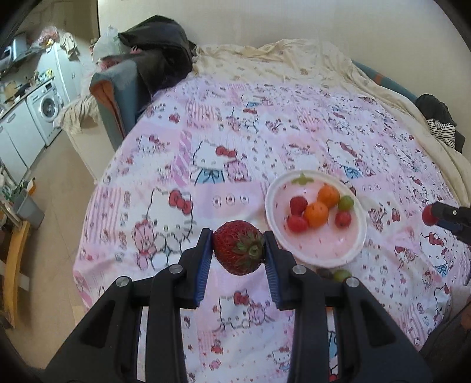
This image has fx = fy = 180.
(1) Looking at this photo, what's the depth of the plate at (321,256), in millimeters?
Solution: about 249 millimeters
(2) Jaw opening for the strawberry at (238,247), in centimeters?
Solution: about 3.0 centimeters
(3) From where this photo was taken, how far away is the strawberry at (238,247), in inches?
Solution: about 3.9 inches
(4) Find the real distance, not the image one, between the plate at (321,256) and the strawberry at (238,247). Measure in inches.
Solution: about 8.4 inches
